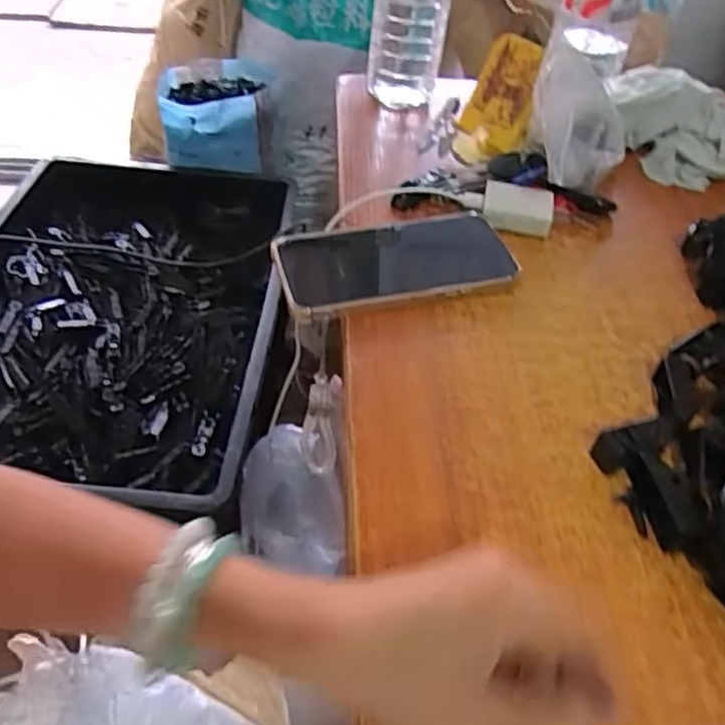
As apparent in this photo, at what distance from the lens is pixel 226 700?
36.9cm

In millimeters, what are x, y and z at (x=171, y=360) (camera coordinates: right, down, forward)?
(-241, -6, 859)

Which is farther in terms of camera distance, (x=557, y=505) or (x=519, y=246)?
(x=519, y=246)

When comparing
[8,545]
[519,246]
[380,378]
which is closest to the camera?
[8,545]

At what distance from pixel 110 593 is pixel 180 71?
101.4 cm

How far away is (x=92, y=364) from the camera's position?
2.737 feet

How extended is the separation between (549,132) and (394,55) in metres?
0.187

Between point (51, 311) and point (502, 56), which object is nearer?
point (502, 56)

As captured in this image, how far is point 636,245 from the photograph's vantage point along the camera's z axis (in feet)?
1.759

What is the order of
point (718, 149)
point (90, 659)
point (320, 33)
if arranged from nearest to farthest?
point (90, 659)
point (718, 149)
point (320, 33)

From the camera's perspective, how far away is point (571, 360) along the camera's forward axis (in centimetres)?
44.7

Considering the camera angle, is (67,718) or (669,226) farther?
(669,226)

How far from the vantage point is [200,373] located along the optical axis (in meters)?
0.844

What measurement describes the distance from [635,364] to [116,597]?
1.110ft

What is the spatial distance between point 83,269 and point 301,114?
1.632ft

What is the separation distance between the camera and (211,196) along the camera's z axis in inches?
42.62

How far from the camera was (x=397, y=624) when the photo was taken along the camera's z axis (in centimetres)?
24.9

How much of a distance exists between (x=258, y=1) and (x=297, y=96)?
0.175 m

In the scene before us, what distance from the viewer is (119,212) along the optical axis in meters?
1.063

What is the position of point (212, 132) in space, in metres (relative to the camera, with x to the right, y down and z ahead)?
(-0.235, -0.364, 1.038)

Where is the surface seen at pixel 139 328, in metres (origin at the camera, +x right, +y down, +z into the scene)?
(-0.294, -0.049, 0.896)

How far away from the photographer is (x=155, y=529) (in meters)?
0.299
